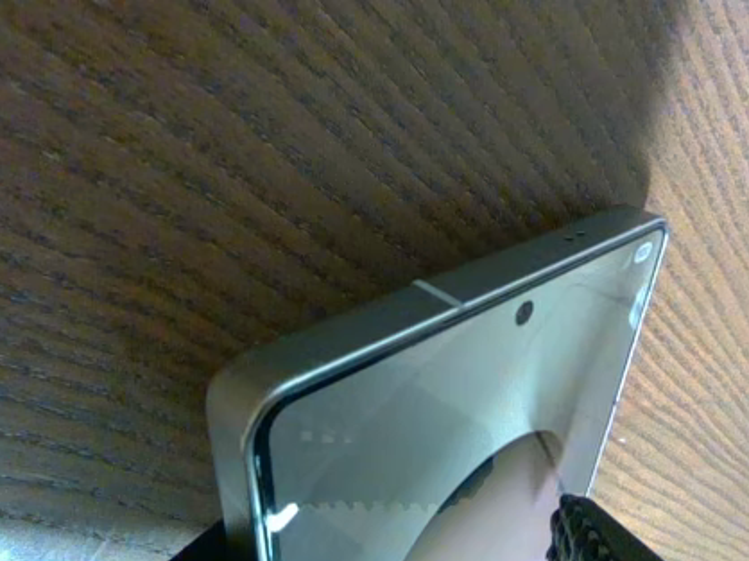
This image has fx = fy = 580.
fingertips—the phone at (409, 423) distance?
1.1 in
